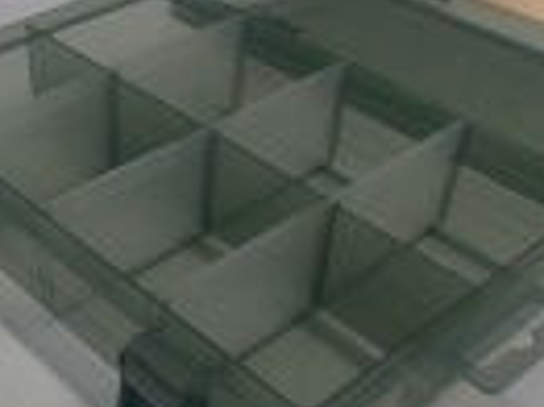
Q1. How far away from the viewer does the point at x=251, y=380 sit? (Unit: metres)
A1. 0.195 m

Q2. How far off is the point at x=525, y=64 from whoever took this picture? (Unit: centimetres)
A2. 39.6 cm

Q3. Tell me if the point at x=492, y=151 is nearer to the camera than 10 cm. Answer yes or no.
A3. no

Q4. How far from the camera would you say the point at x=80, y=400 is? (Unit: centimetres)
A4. 23.7 cm

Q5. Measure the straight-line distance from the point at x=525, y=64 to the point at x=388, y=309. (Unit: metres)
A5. 0.181 m

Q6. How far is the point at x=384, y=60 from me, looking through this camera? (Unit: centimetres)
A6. 39.6 cm

